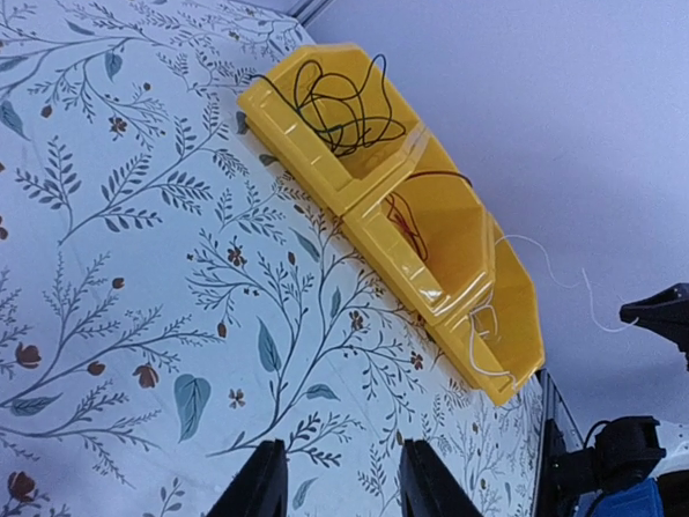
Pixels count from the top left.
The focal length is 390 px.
Of the surface at 59,379 and the surface at 480,271, the more distant from the viewpoint is the surface at 480,271.
From where the picture was taken, the surface at 89,440 is about 12.6 cm away.
As for the surface at 42,265 and the surface at 163,21, the farther away is the surface at 163,21.
From the camera's viewpoint, the farther of the surface at 134,325 and the surface at 164,260 is the surface at 164,260.
The surface at 164,260 and the surface at 134,325 are 4.2 cm apart.
